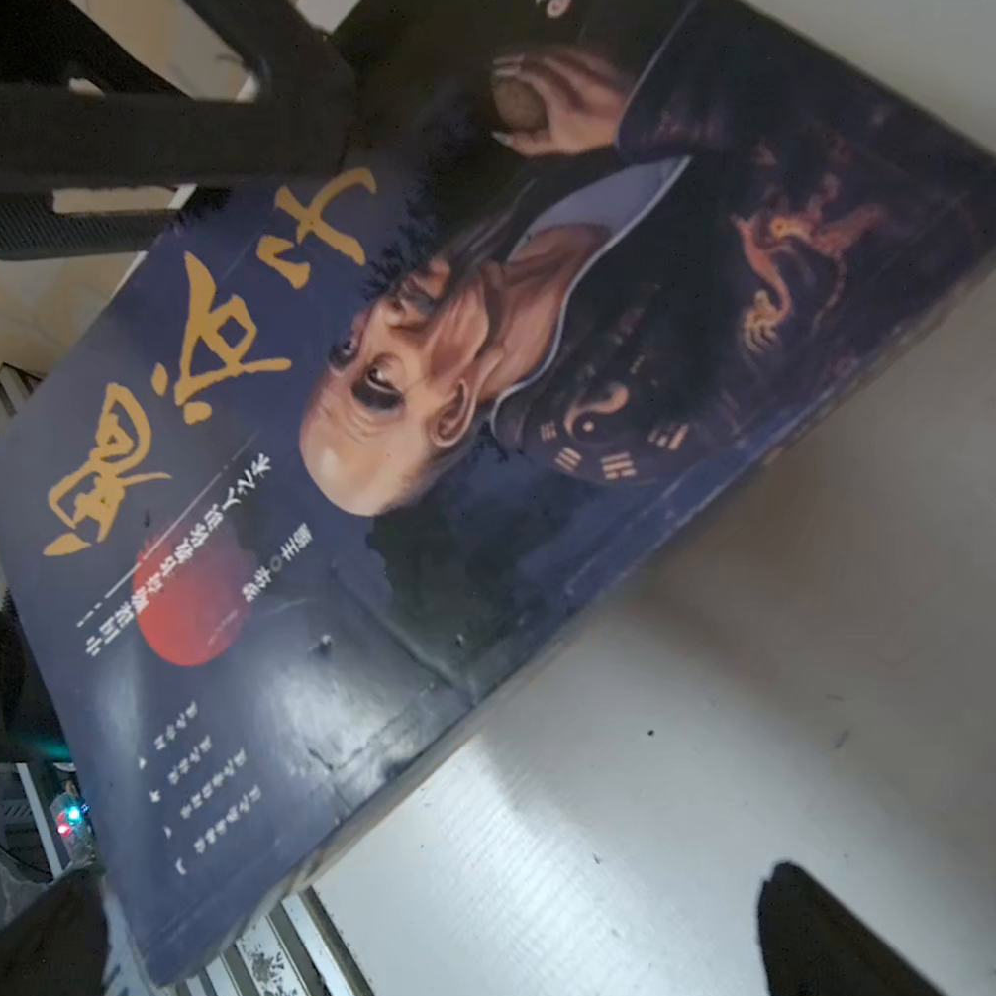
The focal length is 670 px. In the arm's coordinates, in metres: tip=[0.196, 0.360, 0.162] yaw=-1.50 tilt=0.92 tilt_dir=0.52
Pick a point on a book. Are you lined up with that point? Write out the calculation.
Book: pixel (432, 376)
Spot straight below the gripper: (648, 838)
Offset right in the picture ≈ 0.000 m
Offset up in the picture ≈ 0.083 m
Picture right, in the arm's axes = (cos(yaw), sin(yaw)) = (cos(-1.50), sin(-1.50)) = (0.071, -0.997)
Picture up, in the arm's axes = (-sin(yaw), cos(yaw)) = (0.997, 0.071)
Move = offset right × picture right + offset up × picture up = 0.000 × (0.071, -0.997) + 0.083 × (0.997, 0.071) = (0.083, 0.006) m
New position = tip + move = (0.196, 0.360) + (0.083, 0.006) = (0.279, 0.366) m
Distance to move = √(0.083² + 0.006²) = 0.083 m
Lined up (within 0.02 m)? 0.083 ≥ 0.02, so no
